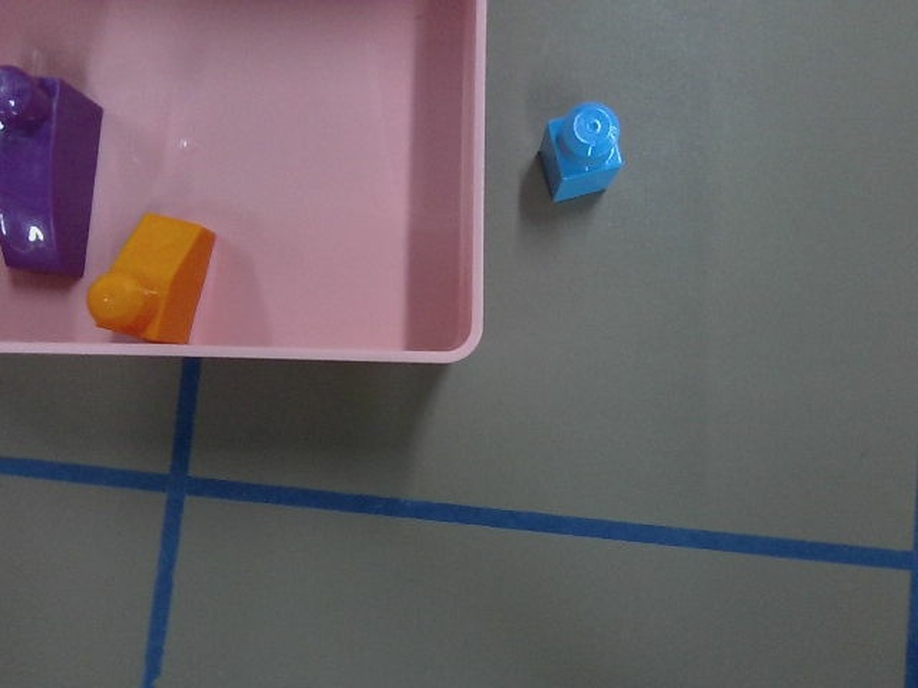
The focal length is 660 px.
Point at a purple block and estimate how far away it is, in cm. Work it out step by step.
Position in the image: (49, 122)
Edge pixels: (51, 79), (51, 271)
Size in the image = 271 - 79 = 192 px
Actual size ≈ 9.6 cm
Distance from the camera = focal length × actual size / size in the image = 660 × 9.6 / 192 = 33.0 cm
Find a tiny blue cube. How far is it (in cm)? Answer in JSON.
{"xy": [581, 154], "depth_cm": 31.2}
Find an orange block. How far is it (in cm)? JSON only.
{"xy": [148, 294], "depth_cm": 31.1}
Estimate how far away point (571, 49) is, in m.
0.368
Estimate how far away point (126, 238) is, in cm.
36.1
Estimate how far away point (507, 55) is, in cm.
36.9
